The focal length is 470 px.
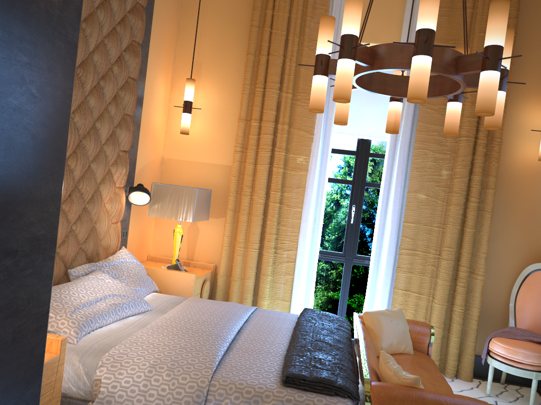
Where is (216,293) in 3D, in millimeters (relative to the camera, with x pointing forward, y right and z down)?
(4509, -516, 782)

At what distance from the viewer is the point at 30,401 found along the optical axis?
0.97 metres

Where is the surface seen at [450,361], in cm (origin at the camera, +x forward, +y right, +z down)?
(420, 162, 134)

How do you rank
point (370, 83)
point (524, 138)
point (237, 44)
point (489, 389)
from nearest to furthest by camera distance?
point (370, 83) → point (489, 389) → point (524, 138) → point (237, 44)

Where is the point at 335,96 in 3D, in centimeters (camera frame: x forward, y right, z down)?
(229, 32, -57)

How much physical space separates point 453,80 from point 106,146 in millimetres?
2411

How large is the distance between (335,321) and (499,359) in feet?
4.97

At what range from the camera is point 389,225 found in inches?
170

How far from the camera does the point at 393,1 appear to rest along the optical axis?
443 cm

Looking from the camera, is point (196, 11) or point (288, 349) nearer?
point (288, 349)

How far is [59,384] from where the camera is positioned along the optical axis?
210 cm

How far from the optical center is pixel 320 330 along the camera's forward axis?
305 centimetres

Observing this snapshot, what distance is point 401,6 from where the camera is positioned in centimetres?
442

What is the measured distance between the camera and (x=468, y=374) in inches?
164

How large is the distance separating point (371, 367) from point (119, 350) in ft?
4.38

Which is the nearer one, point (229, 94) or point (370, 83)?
point (370, 83)

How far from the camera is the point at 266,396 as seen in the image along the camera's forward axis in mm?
2196

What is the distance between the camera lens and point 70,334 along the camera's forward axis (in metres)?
2.48

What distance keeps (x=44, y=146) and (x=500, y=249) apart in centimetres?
431

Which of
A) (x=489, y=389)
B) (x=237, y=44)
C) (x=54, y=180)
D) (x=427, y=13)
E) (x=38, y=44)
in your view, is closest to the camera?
(x=38, y=44)

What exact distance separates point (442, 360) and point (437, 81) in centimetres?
269

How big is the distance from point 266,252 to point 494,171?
2.16 metres
